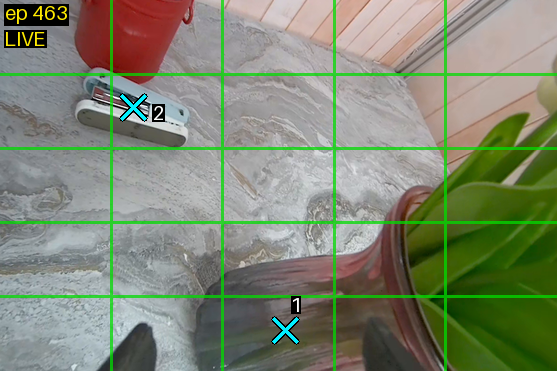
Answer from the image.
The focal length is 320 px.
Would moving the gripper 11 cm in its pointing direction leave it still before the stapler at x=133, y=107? Yep.
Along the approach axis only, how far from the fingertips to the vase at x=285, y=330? 6.6 cm or so.
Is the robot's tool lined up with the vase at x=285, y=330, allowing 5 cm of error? Nope.
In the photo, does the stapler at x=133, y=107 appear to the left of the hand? Yep.
